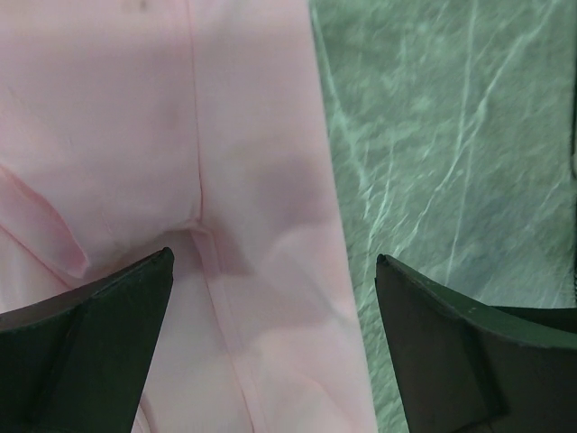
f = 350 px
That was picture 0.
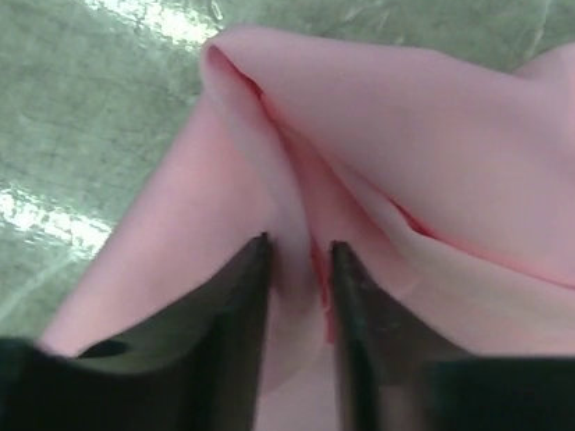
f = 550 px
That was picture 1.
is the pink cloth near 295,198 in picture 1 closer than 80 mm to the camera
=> no
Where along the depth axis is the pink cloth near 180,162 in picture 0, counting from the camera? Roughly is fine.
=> approx. 154 mm
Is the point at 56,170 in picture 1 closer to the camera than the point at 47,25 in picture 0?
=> no
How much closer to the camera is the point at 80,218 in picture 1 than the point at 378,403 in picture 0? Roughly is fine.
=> 126 mm
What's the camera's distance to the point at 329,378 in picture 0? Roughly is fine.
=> approx. 246 mm
